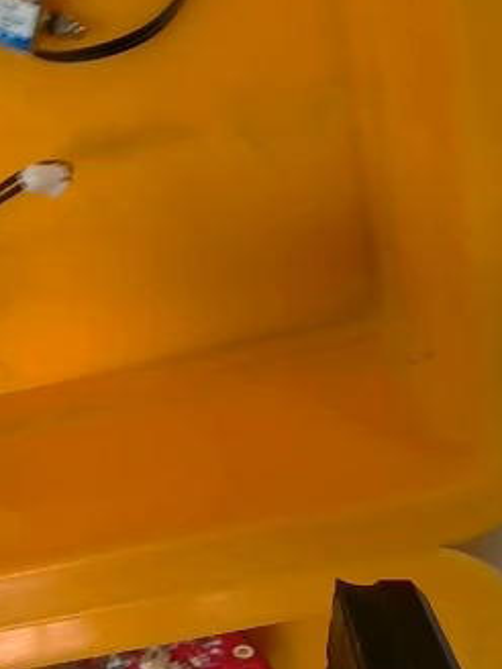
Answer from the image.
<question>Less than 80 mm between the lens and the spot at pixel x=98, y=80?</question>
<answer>no</answer>
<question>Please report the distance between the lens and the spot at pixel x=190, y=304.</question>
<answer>About 222 mm from the camera.</answer>
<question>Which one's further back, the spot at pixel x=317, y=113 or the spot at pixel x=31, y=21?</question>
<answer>The spot at pixel x=317, y=113, it's more distant.</answer>
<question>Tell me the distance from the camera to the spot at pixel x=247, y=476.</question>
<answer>Maybe 189 mm.</answer>
